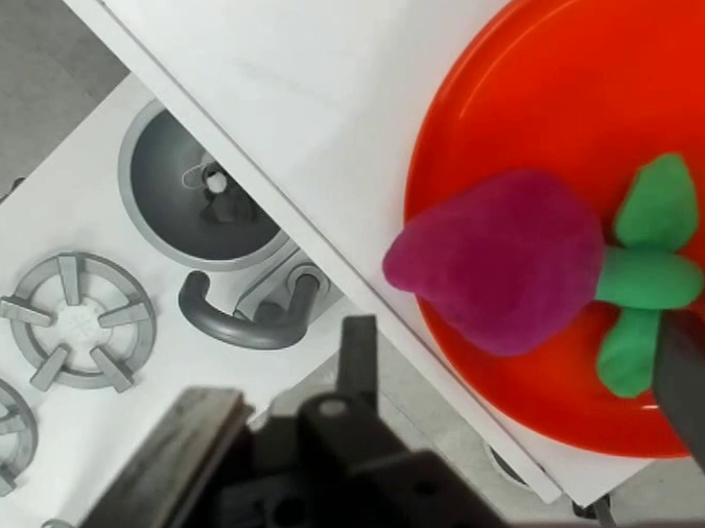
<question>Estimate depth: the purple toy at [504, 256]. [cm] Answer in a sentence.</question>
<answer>It's roughly 22.3 centimetres from the lens.</answer>
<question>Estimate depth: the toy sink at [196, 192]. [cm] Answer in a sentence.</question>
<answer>It's roughly 71.5 centimetres from the lens.</answer>
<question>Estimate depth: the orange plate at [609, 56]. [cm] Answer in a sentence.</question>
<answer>It's roughly 25.3 centimetres from the lens.</answer>
